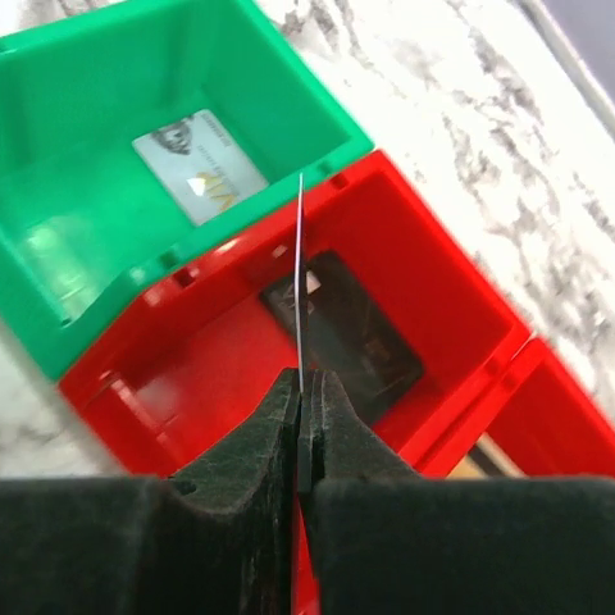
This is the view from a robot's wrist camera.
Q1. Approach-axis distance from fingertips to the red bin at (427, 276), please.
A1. 11.5 cm.

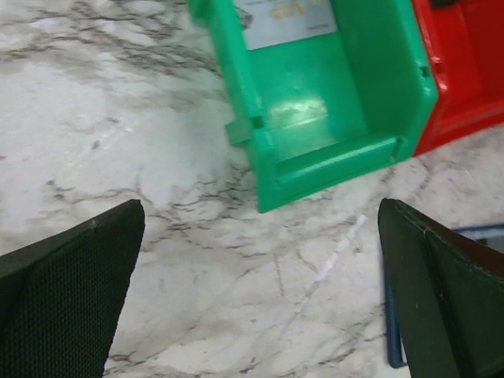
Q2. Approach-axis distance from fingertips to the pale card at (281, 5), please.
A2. 20.0 cm.

